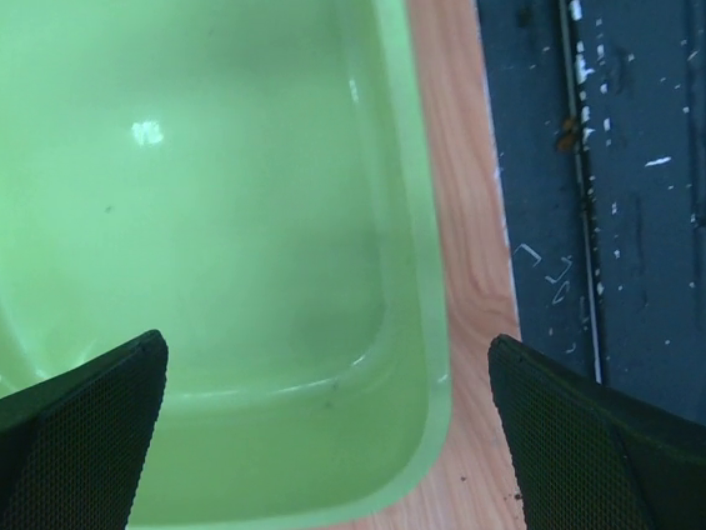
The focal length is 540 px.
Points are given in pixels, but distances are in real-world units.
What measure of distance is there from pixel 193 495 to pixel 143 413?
148 mm

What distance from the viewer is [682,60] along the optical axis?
220 mm

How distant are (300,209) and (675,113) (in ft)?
0.543

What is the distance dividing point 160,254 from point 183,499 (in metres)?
0.123

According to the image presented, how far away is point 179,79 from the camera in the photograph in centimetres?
25.2

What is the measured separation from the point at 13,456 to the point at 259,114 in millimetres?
202

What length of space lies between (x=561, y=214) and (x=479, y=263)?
43 millimetres

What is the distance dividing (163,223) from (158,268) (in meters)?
0.026

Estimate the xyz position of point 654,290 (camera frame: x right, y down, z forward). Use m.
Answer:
(0.136, 0.012, 0.249)

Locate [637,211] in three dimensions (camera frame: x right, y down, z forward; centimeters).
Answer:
(12.3, -2.3, 23.9)

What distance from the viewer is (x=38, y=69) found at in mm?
261

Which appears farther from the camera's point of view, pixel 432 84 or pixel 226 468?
pixel 226 468

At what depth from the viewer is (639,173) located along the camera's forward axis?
23.5 cm

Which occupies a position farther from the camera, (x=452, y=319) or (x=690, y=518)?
(x=452, y=319)

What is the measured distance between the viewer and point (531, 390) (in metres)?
0.118

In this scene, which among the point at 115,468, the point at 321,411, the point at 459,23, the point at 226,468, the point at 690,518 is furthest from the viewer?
the point at 226,468

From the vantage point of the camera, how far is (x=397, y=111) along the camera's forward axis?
0.552 feet

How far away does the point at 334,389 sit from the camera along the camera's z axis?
11.38 inches

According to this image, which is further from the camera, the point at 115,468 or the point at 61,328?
the point at 61,328

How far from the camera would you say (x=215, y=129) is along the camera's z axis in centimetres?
25.7

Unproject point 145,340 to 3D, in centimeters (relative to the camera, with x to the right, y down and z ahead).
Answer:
(-5.2, 1.9, 13.2)

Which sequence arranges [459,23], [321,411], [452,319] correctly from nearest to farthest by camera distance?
1. [459,23]
2. [452,319]
3. [321,411]

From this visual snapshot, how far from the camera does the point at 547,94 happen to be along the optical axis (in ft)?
0.770
